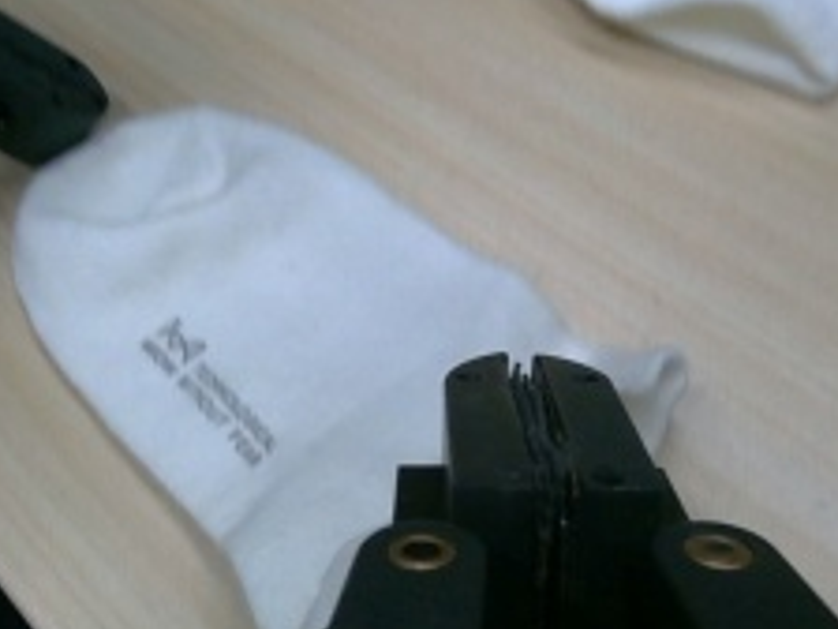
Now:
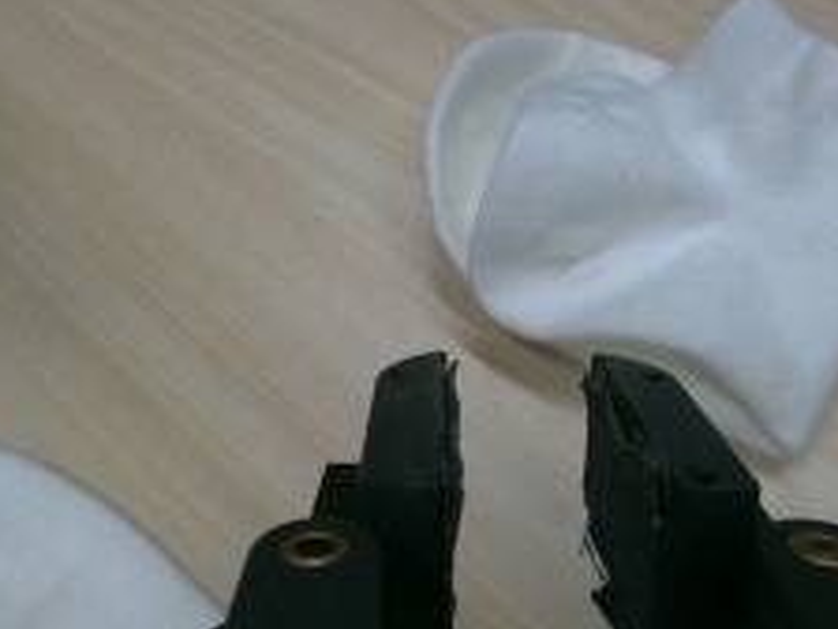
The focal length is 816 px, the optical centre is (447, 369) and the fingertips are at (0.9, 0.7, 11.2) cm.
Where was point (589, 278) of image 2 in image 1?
out of view
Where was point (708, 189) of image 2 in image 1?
out of view
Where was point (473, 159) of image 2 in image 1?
out of view
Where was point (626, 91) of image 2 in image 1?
out of view
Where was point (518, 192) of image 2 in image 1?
out of view
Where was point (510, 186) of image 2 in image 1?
out of view
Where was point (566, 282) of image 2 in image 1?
out of view
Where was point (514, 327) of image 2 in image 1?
[611, 16]
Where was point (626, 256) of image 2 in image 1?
out of view
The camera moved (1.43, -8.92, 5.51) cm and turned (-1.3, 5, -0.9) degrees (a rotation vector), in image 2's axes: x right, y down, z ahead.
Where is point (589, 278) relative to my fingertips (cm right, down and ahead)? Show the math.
In image 1: out of view, so can't triangulate
Estimated depth ≈ 15.9 cm
Right of the camera = (x − centre x) × depth ÷ focal length = (589 − 447) × 15.9 ÷ 816 = 2.8 cm
Down from the camera = (y − centre y) × depth ÷ focal length = (278 − 369) × 15.9 ÷ 816 = -1.8 cm
Offset = (right, down, depth) − fingertips = (2.8, -1.8, 15.9) − (0.9, 0.7, 11.2) = (1.9, -2.5, 4.7) cm
Would the fingertips close on that exact spot? no
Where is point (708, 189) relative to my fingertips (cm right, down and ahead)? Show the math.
In image 1: out of view, so can't triangulate
Estimated depth ≈ 16.4 cm
Right of the camera = (x − centre x) × depth ÷ focal length = (708 − 447) × 16.4 ÷ 816 = 5.2 cm
Down from the camera = (y − centre y) × depth ÷ focal length = (189 − 369) × 16.4 ÷ 816 = -3.6 cm
Offset = (right, down, depth) − fingertips = (5.2, -3.6, 16.4) − (0.9, 0.7, 11.2) = (4.3, -4.3, 5.2) cm
Would the fingertips close on that exact spot? no
